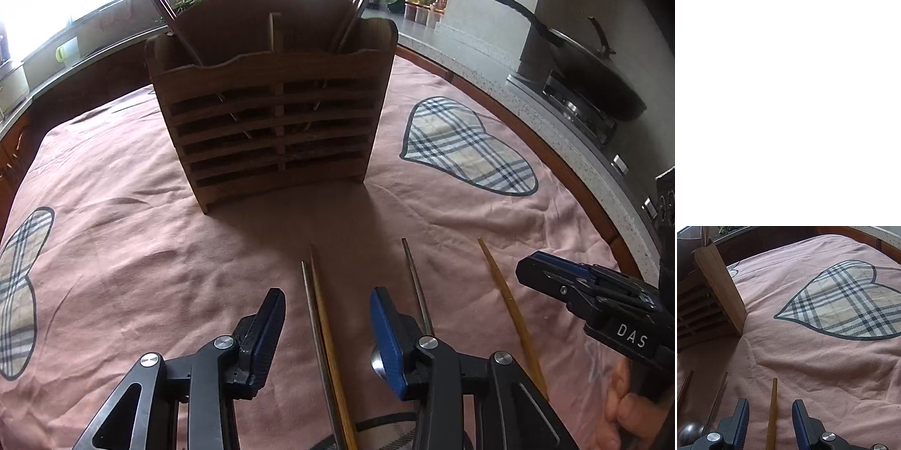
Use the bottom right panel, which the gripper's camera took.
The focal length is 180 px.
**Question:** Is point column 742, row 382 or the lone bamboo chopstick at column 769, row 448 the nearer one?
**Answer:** lone bamboo chopstick at column 769, row 448

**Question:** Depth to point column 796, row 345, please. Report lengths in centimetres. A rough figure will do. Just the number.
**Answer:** 20

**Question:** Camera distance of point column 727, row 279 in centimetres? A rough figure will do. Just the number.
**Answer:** 24

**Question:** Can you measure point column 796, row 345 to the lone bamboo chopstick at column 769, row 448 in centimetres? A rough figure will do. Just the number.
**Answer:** 12

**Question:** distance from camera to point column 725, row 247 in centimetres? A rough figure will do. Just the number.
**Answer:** 114

